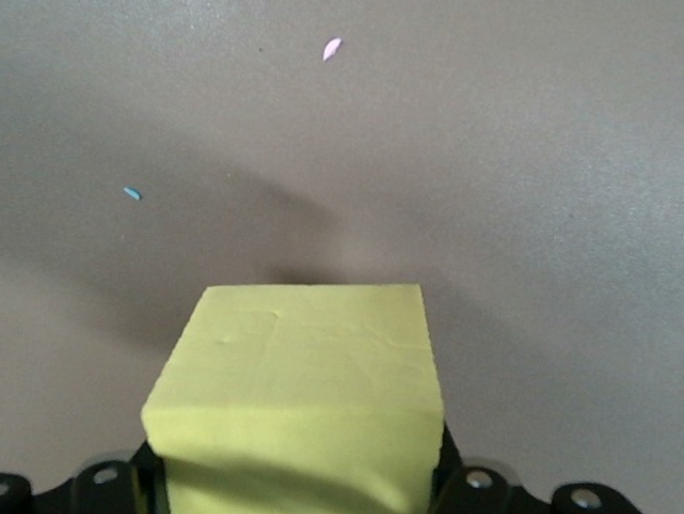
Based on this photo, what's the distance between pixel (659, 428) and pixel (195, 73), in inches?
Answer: About 9.5 in.
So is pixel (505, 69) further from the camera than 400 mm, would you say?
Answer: No.
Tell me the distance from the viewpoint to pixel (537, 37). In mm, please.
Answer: About 196 mm.
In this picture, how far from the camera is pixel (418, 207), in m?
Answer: About 0.215 m.
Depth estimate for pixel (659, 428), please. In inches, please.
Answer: About 9.7 in.
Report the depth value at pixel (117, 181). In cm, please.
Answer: About 21.2 cm.
